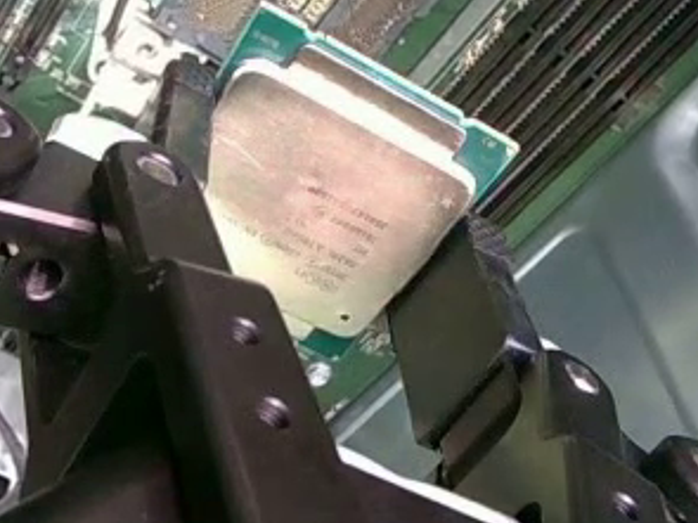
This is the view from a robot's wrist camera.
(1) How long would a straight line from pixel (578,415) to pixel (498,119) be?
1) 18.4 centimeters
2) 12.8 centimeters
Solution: 2
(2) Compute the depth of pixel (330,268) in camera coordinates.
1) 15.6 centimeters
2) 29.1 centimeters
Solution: 1
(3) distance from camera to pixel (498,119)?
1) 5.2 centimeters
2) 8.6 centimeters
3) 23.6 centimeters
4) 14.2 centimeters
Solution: 3
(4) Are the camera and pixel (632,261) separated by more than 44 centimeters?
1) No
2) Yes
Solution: 1
